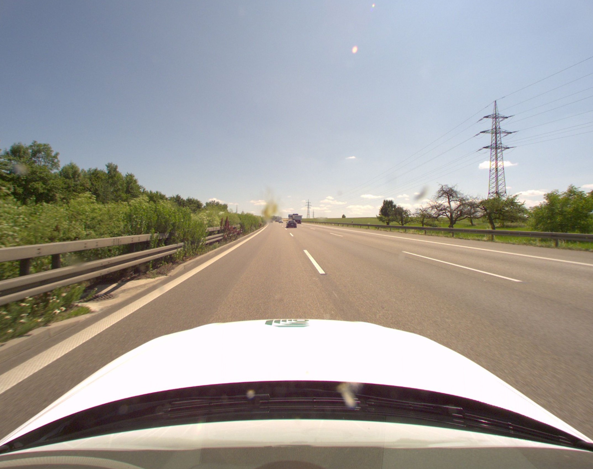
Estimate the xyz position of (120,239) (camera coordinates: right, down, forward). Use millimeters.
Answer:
(-4244, 105, 6268)

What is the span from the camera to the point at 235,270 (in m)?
8.07

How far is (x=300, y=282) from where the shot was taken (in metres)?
6.55

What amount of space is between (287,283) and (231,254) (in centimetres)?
633

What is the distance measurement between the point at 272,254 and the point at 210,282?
5.49 meters

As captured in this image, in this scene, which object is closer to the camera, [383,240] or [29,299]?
[29,299]

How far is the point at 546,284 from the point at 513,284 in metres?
0.79

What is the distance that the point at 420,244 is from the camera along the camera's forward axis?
1555cm

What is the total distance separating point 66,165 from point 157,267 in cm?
4373

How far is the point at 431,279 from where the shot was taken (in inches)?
268

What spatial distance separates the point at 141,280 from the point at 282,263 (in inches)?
172

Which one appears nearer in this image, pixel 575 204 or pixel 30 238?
pixel 30 238

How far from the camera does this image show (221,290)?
19.4 feet

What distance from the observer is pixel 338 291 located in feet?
18.7

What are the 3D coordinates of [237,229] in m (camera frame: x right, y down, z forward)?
(-4.72, -0.42, 21.01)

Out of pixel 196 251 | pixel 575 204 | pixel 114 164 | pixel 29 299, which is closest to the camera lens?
pixel 29 299

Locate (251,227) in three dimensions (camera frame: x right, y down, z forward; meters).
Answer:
(-5.23, -0.79, 30.34)

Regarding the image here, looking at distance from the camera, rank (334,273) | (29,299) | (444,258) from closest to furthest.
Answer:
(29,299) → (334,273) → (444,258)

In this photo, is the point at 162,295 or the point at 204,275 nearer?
the point at 162,295

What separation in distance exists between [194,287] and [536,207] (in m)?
38.2

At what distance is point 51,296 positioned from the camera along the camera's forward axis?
4169 millimetres

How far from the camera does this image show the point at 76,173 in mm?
37724

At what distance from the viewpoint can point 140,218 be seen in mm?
7381
